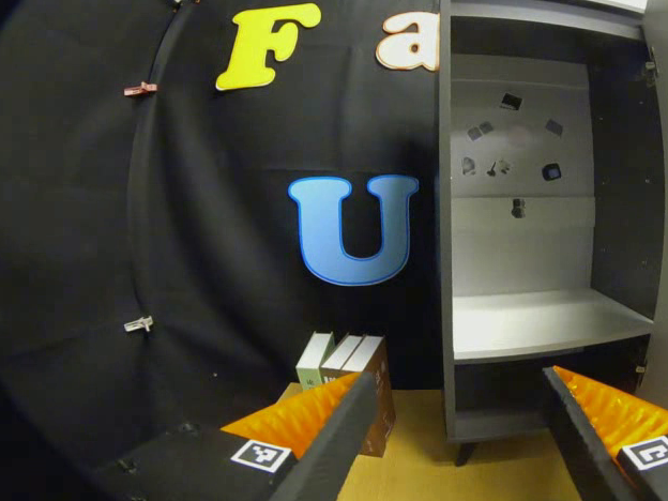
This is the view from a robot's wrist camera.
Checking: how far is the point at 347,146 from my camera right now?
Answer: ~841 millimetres
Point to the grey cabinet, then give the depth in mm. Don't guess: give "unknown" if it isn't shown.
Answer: 444,253, 420 millimetres
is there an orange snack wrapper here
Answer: no
